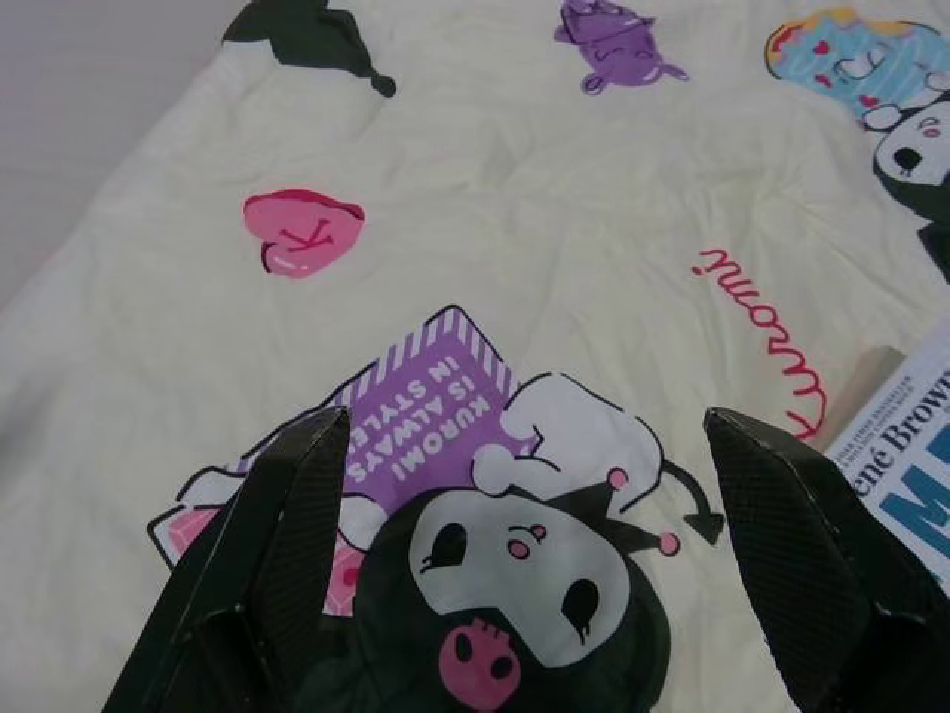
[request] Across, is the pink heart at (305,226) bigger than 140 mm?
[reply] No.
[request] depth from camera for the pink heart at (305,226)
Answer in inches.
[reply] Approximately 14.5 in.
